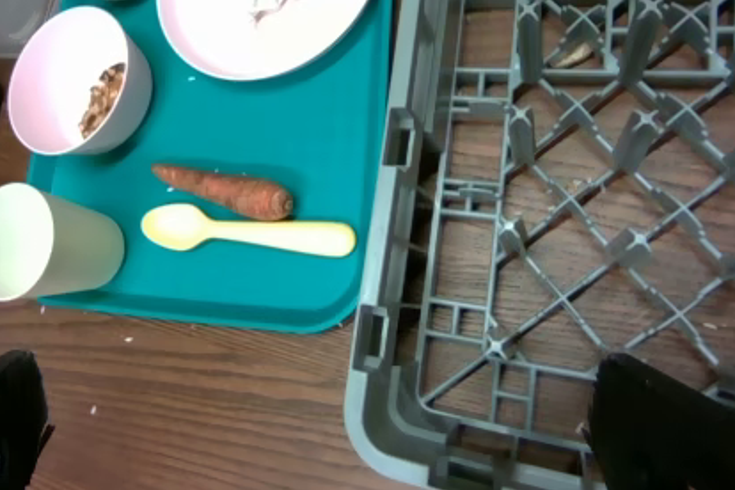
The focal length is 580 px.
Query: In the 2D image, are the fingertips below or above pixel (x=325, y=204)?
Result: below
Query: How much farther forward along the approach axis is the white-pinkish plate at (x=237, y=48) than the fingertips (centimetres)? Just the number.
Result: 36.7
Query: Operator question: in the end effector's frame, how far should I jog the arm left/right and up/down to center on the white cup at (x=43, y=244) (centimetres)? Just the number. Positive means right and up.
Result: -17.7, -12.4
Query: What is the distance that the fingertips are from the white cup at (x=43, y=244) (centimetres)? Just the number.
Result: 32.5
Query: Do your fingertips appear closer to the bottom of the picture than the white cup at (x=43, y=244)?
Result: yes
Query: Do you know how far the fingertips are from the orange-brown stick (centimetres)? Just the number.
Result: 29.1
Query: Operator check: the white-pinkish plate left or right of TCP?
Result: left
